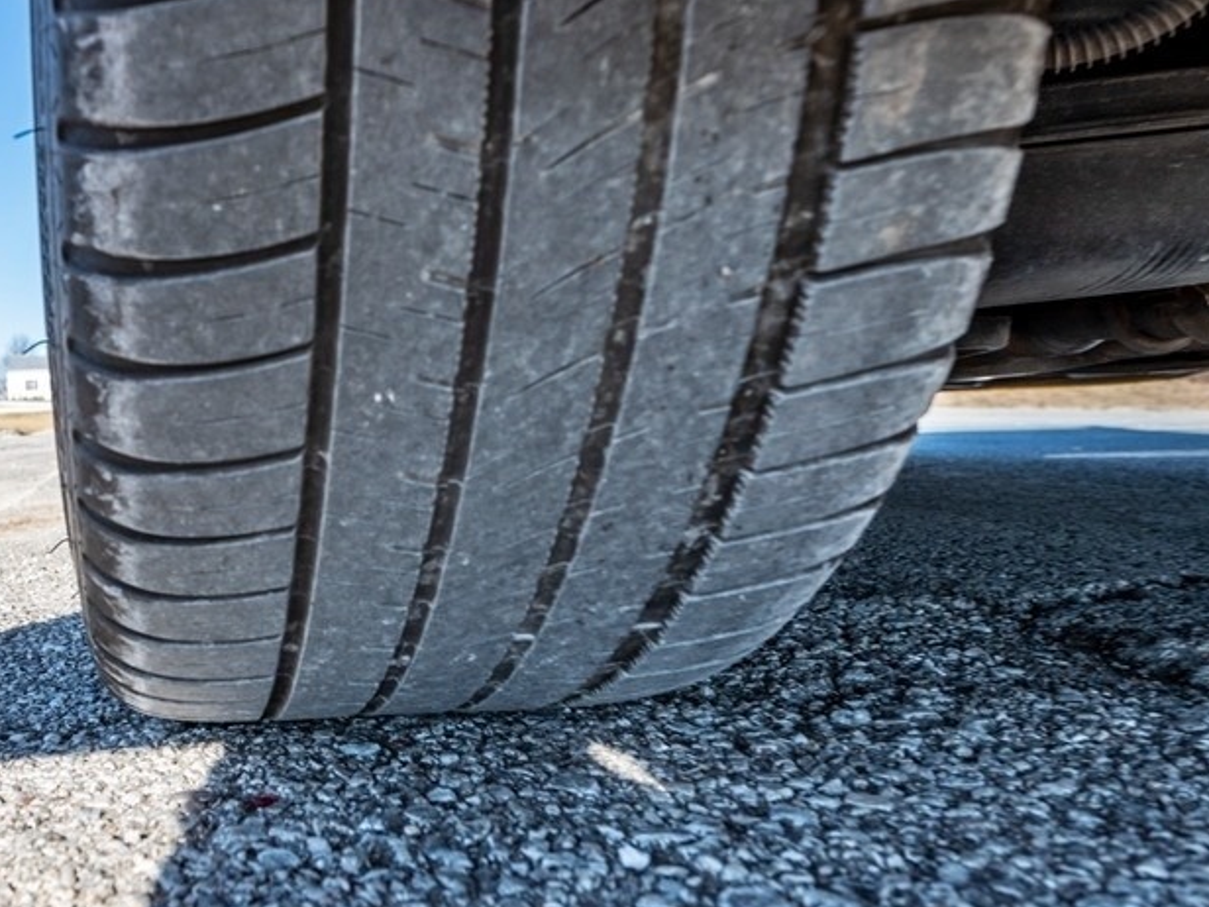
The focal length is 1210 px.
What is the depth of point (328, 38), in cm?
23.7
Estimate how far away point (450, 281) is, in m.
0.265
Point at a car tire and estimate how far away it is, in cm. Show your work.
Location: (487, 248)
Endpoints: (61, 377), (1035, 87)
Span in the image = √((1035 - 61)² + (377 - 87)²) = 1016 px
True span ≈ 22.0 cm
Depth = focal length × true span / span in the image = 1210 × 22.0 / 1016 = 26.2 cm
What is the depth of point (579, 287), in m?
0.269
